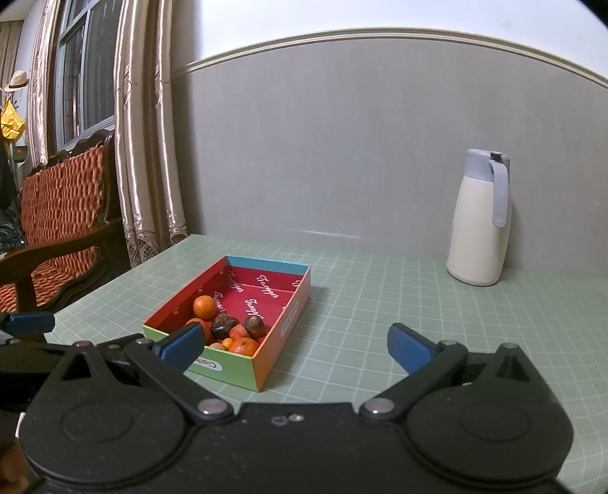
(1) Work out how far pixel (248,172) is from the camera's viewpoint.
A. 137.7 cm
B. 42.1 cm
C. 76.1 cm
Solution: C
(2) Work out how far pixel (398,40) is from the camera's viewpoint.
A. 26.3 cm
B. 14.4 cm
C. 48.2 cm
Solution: C
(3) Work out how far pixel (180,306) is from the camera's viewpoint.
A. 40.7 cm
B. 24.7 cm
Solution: A
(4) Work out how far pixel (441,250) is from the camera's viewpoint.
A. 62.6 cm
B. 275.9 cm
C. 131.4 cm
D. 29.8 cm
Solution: A
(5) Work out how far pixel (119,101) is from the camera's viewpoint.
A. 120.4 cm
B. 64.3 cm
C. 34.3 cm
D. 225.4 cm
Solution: B
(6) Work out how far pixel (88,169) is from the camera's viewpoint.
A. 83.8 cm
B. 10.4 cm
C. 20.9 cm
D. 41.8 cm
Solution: A
